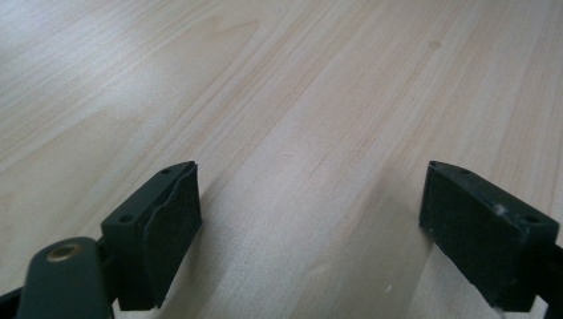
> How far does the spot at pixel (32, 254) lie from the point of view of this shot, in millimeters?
about 98 millimeters
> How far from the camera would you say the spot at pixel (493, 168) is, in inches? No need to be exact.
about 4 inches
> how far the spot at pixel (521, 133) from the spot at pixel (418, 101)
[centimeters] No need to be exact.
about 4 centimeters
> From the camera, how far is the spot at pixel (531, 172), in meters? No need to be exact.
about 0.11 meters
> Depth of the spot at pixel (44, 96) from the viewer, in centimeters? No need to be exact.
about 13 centimeters
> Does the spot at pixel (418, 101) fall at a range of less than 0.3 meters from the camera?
yes
